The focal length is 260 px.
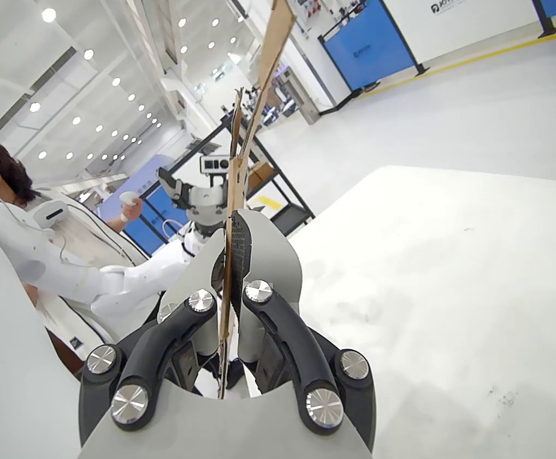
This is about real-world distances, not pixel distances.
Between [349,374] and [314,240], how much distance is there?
2.150ft

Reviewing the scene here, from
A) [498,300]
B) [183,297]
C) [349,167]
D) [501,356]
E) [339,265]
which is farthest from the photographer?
[349,167]

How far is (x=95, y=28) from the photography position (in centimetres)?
327.4

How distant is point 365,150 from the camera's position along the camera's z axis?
2619 millimetres

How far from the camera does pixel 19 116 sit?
3233 mm

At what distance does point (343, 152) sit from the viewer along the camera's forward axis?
2.934 metres

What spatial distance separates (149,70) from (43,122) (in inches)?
90.11

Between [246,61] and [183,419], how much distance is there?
20.789 ft

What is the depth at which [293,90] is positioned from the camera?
440.3 centimetres

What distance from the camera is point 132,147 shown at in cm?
513.2

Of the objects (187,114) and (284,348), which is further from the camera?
(187,114)

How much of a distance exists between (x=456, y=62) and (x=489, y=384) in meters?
3.509

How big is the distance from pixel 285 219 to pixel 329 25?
12.096 feet

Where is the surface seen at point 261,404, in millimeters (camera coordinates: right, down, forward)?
(-4, 41, 61)

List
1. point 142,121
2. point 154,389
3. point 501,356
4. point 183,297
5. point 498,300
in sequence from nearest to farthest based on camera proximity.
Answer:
point 154,389
point 183,297
point 501,356
point 498,300
point 142,121

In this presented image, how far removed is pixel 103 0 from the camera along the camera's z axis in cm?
302.1

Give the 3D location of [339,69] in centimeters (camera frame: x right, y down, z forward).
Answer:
(90.6, -241.3, 407.2)

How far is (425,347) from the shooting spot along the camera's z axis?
36.2 cm

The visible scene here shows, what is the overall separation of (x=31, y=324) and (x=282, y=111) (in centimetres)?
572.5

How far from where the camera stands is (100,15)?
124.71 inches

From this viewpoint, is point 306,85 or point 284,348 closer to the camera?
point 284,348

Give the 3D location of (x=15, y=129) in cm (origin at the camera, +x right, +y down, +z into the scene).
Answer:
(-407.8, -155.9, 338.3)

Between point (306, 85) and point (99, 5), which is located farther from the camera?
point (306, 85)
